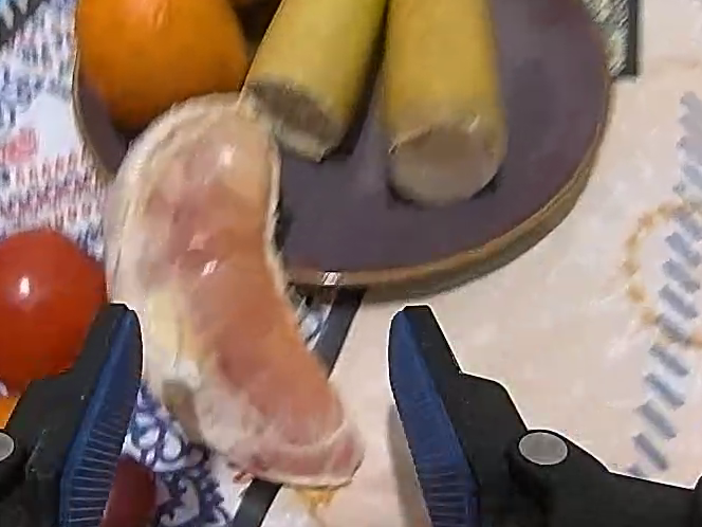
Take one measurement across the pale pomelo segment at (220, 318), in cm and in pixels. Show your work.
Physical size: about 9.8 cm
Edges: (163, 114), (266, 480)
Size in the image = sqrt((266 - 163)^2 + (480 - 114)^2) = 380 px
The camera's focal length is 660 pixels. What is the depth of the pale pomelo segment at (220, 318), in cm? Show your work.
Depth = focal length * physical size / size in the image = 660 * 9.8 / 380 = 17.0 cm
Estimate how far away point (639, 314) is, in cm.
17.6
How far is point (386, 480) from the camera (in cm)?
15.4
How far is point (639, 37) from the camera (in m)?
0.243
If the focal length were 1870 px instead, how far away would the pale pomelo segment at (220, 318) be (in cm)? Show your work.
Depth = focal length * physical size / size in the image = 1870 * 9.8 / 380 = 48.2 cm
